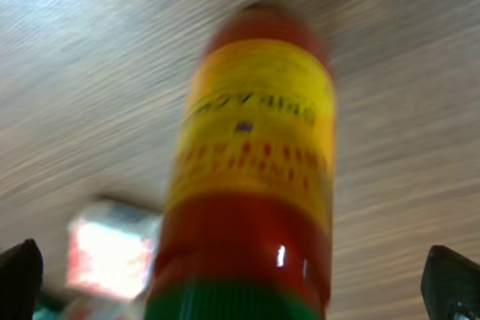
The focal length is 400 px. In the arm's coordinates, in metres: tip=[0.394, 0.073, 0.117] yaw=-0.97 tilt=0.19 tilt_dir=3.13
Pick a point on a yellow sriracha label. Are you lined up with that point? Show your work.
Yellow sriracha label: pixel (255, 139)
Where the gripper would land: (232, 257)
Offset right in the picture: about 0.003 m
Offset up in the picture: about 0.009 m
Picture right, in the arm's axes = (cos(yaw), sin(yaw)) = (cos(-0.97), sin(-0.97)) = (0.565, -0.825)
Picture up, in the arm's axes = (-sin(yaw), cos(yaw)) = (0.825, 0.565)
Move = offset right * picture right + offset up * picture up = 0.003 * (0.565, -0.825) + 0.009 * (0.825, 0.565) = (0.009, 0.003) m
Target = tip + move = (0.394, 0.073) + (0.009, 0.003) = (0.403, 0.076) m
Distance to move = sqrt(0.009^2 + 0.003^2) = 0.009 m
Lined up (within 0.02 m)? 0.009 < 0.02, so yes
